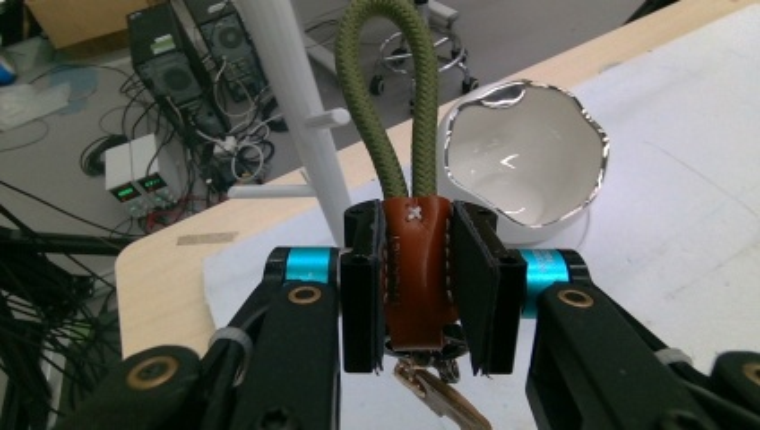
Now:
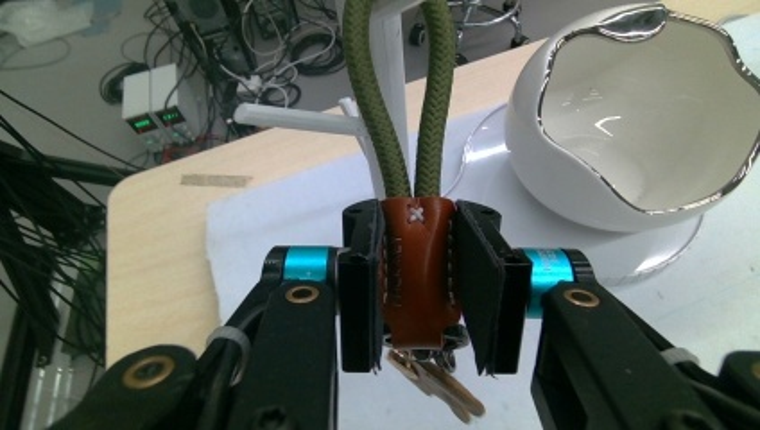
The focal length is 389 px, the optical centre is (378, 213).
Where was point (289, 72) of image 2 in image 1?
[262, 130]
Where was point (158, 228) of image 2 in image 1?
[161, 283]
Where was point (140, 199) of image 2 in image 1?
[143, 261]
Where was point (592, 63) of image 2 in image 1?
[487, 120]
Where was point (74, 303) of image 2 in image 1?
[67, 370]
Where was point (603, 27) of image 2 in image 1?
[482, 99]
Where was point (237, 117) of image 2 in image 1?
[229, 196]
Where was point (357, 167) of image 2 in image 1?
[324, 215]
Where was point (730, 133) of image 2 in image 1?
[587, 162]
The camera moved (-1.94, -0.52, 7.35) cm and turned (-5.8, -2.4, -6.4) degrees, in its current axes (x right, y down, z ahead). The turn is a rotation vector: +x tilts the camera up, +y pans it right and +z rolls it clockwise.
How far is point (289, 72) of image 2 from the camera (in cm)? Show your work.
Match in image 1: (262, 130)
Lens distortion: small
Without the rotation = (262, 130) rotated by (5.8, 2.4, 6.4) degrees = (289, 77)
Disparity in y = 77 − 72 = 5 px, too small to triangulate
Depth by eye ≈ 145.6 cm
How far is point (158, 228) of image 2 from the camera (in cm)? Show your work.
Match in image 1: (161, 283)
Lens distortion: small
Without the rotation = (161, 283) rotated by (5.8, 2.4, 6.4) degrees = (180, 219)
Disparity in x = 180 − 158 = 22 px
Pixels from centre = 180 − 378 = -198 px
Depth = (focal length × move right − pixels from centre × move ahead) ÷ disparity = (389 × (-1.94) − (-198) × 7.35) ÷ 22 = (-754.66 − (-1455.3)) ÷ 22 = 700.64 ÷ 22 = 31.8 cm
